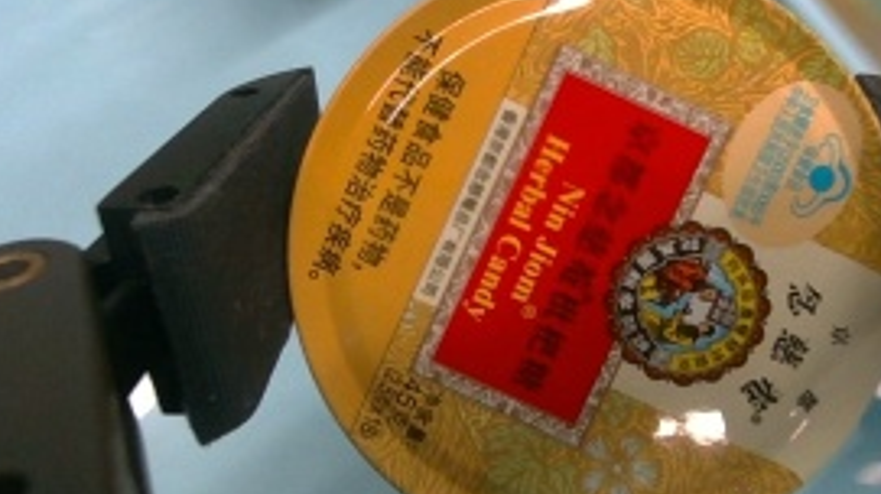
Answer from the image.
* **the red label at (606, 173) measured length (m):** 0.033
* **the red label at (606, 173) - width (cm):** 1.3
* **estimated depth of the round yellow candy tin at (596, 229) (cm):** 7.3
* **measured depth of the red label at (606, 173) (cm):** 7.3
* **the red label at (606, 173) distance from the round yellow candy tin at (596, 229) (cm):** 0.6
